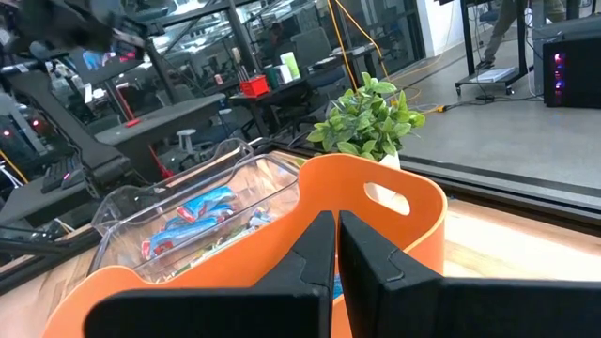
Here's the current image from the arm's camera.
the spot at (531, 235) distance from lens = 1 ft
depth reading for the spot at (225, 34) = 11 ft
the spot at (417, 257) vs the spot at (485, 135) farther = The spot at (485, 135)
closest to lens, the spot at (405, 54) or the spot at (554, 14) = The spot at (554, 14)
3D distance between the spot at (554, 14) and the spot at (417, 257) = 11 ft
